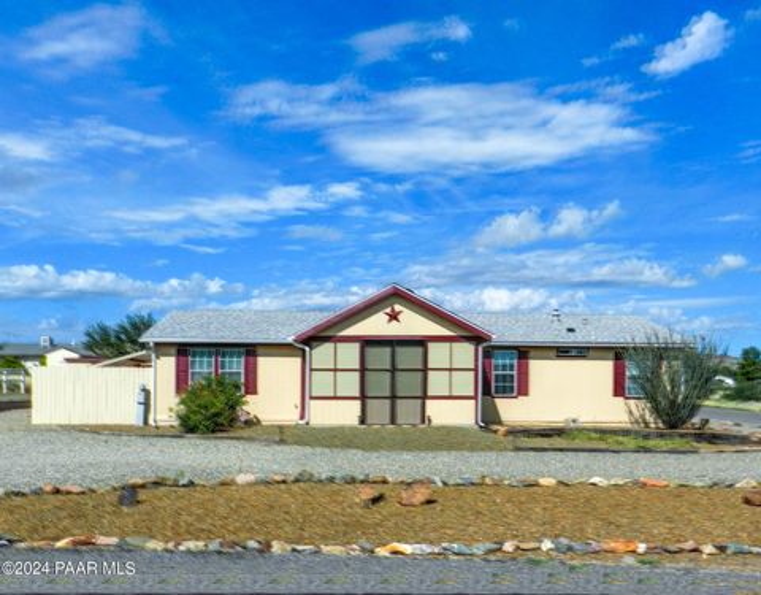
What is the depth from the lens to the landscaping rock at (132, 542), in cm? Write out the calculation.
Edge pixels: (120, 538), (149, 539)
Physical size parallel to the image plane ≈ 27.0 cm
Size in the image = √((149 - 120)² + (539 - 538)²) = 29 px
Focal length ≈ 970 px
Distance from the camera = focal length × physical size / size in the image = 970 × 27.0 / 29 = 903.1 cm
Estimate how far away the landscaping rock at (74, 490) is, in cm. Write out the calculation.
Edge pixels: (59, 489), (86, 489)
Physical size parallel to the image plane ≈ 33.7 cm
Size in the image = 86 - 59 = 27 px
Distance from the camera = focal length × physical size / size in the image = 970 × 33.7 / 27 = 1210.7 cm
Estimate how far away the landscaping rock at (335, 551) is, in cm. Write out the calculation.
Edge pixels: (321, 549), (347, 551)
Physical size parallel to the image plane ≈ 24.0 cm
Size in the image = √((347 - 321)² + (551 - 549)²) = 26 px
Distance from the camera = focal length × physical size / size in the image = 970 × 24.0 / 26 = 895.4 cm
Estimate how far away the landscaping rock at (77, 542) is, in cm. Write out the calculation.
Edge pixels: (54, 544), (94, 540)
Physical size parallel to the image plane ≈ 37.5 cm
Size in the image = √((94 - 54)² + (544 - 540)²) = 40 px
Distance from the camera = focal length × physical size / size in the image = 970 × 37.5 / 40 = 909.4 cm
